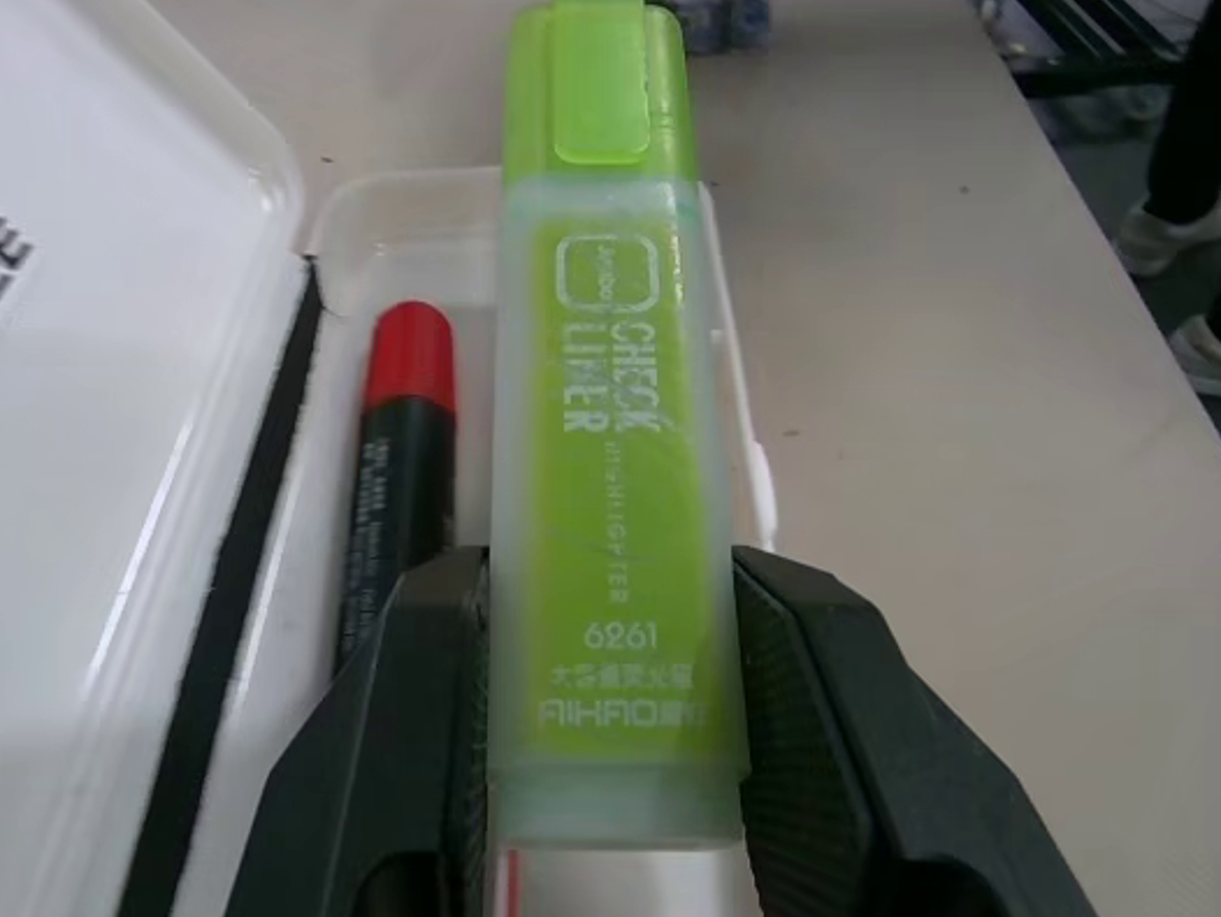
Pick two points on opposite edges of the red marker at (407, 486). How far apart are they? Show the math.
Real size ≈ 1.6 cm
Edges: (355, 481), (450, 491)
Size in the image = √((450 - 355)² + (491 - 481)²) = 96 px
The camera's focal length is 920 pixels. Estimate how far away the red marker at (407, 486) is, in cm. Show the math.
Depth = focal length × real size / size in the image = 920 × 1.6 / 96 = 15.3 cm
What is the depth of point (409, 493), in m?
0.149
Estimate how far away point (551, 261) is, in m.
0.101
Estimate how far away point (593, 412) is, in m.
0.093
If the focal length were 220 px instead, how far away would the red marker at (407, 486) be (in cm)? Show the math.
Depth = focal length × real size / size in the image = 220 × 1.6 / 96 = 3.7 cm
